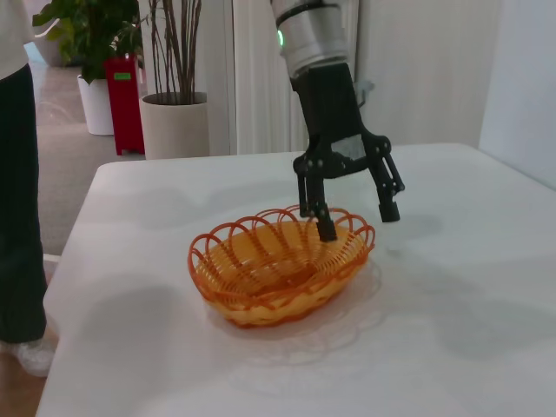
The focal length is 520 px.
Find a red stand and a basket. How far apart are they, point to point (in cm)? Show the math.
Red stand: pixel (124, 100), depth: about 306.3 cm
Basket: pixel (279, 268), depth: about 48.3 cm
Offset in the image plane: about 114.5 cm
Depth offset = 306.3 - 48.3 = 258.0 cm
Distance = sqrt(offset in the image plane^2 + depth offset^2) = sqrt(114.5^2 + 258.0^2) = 282.3 cm
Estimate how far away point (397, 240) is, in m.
0.542
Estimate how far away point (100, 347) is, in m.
0.387
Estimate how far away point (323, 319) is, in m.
0.414
